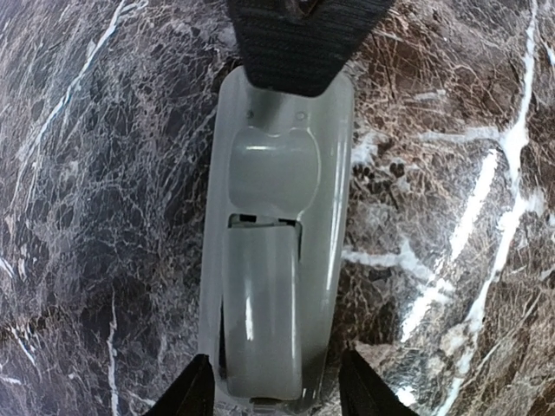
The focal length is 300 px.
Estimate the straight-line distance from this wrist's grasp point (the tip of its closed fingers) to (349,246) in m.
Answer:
0.05

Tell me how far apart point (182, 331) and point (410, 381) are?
103 mm

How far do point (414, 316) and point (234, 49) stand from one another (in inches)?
5.31

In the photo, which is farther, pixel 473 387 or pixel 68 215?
pixel 68 215

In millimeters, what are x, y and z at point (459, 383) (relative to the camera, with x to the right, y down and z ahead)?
(82, 75, 95)

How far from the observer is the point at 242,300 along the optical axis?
0.09 m

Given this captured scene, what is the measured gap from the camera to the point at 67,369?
0.15 meters

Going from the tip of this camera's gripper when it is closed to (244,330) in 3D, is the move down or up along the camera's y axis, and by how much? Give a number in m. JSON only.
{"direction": "up", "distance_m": 0.017}

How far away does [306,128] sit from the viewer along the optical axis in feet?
0.29

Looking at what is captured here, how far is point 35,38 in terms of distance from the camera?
16.2 centimetres

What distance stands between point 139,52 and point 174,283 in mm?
119

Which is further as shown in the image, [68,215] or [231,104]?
[68,215]

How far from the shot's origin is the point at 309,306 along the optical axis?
0.09 metres

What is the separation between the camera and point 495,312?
3.64 inches

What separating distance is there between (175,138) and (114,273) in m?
0.07

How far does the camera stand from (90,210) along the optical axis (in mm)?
138

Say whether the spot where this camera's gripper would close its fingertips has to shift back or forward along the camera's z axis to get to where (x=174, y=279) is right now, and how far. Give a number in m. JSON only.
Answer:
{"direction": "forward", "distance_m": 0.033}

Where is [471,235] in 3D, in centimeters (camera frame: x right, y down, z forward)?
(7.7, 1.0, 9.6)

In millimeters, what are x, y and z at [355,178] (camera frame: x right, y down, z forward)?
(32, -12, 107)

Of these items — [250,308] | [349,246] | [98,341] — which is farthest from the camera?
[98,341]

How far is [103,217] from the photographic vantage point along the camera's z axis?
0.14 meters

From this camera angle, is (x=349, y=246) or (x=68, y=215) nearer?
(x=349, y=246)

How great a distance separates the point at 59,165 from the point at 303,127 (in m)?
0.15

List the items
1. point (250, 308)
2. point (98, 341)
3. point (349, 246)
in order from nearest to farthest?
point (250, 308) < point (349, 246) < point (98, 341)

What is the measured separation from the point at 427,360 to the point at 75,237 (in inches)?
7.22

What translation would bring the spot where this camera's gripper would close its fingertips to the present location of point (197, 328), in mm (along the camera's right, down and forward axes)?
(-35, -1, 30)

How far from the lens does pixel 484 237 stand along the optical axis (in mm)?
95
